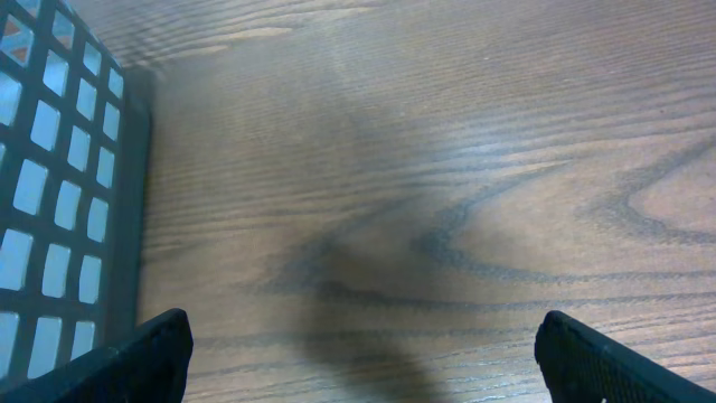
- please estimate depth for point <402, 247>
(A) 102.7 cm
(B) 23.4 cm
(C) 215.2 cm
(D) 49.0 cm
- (B) 23.4 cm
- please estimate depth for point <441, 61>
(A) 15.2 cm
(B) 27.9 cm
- (B) 27.9 cm
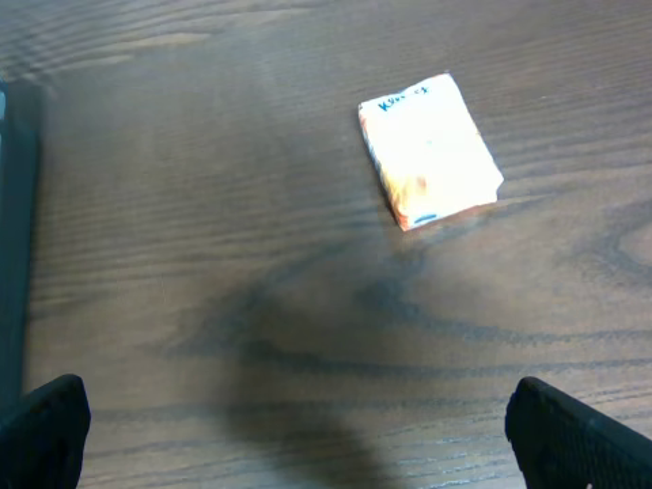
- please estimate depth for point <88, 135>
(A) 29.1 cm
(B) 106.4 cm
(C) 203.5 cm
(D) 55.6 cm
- (A) 29.1 cm
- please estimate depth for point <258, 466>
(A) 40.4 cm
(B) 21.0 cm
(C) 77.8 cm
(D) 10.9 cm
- (B) 21.0 cm
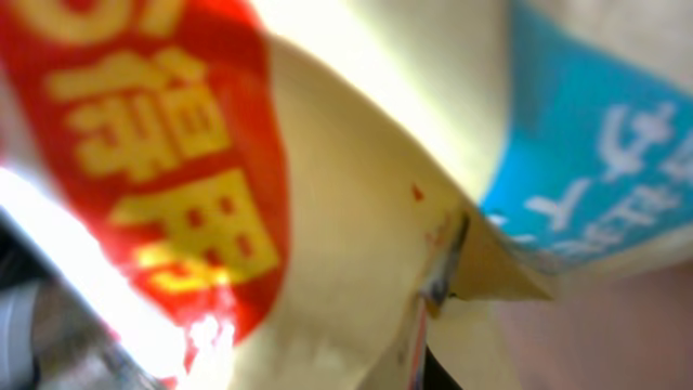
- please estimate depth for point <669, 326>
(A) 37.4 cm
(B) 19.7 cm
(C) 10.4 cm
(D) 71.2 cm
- (B) 19.7 cm
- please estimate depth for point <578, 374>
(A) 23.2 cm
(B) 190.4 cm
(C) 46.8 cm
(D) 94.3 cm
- (A) 23.2 cm
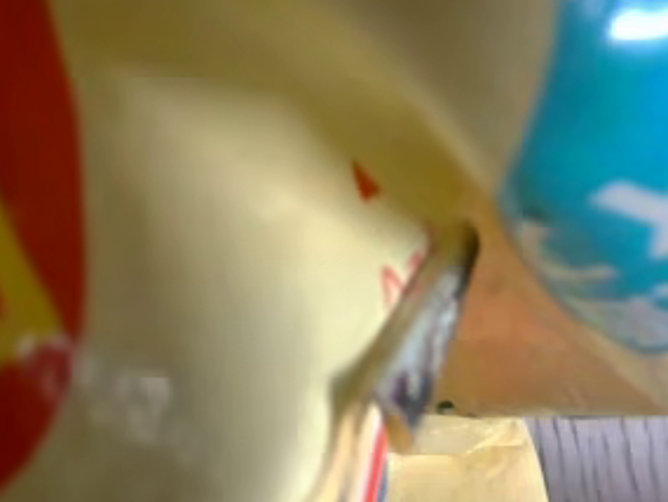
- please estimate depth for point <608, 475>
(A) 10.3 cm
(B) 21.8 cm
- (B) 21.8 cm
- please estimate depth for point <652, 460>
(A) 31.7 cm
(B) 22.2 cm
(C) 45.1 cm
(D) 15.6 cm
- (B) 22.2 cm
